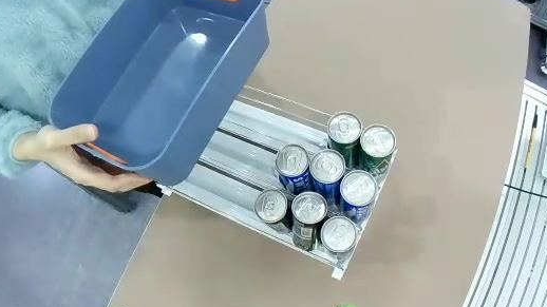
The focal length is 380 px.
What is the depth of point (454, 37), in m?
0.662
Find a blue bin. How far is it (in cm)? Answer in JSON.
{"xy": [158, 78], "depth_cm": 54.0}
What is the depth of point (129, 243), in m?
1.755
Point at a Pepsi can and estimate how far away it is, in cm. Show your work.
Position in the image: (291, 161)
Edge pixels: (276, 171), (309, 167)
Span in the image = √((309 − 276)² + (171 − 167)²) = 33 px
Physical span ≈ 4.8 cm
Depth = focal length × physical span ÷ span in the image = 380 × 4.8 ÷ 33 = 55.3 cm
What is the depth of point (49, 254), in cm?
186.9
